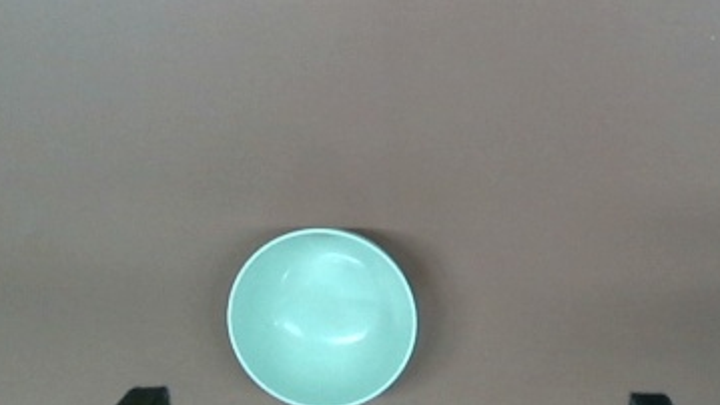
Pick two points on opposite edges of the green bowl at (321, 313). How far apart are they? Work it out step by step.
True span: about 13.6 cm
Edges: (227, 319), (416, 319)
Span in pixels = 416 - 227 = 189 px
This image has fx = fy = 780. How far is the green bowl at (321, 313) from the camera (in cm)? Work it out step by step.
Depth = focal length * true span / span in pixels = 780 * 13.6 / 189 = 56.1 cm
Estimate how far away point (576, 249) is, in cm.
59.7
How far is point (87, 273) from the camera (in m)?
0.604
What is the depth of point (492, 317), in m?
0.605
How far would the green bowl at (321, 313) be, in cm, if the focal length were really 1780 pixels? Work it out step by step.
Depth = focal length * true span / span in pixels = 1780 * 13.6 / 189 = 128.1 cm
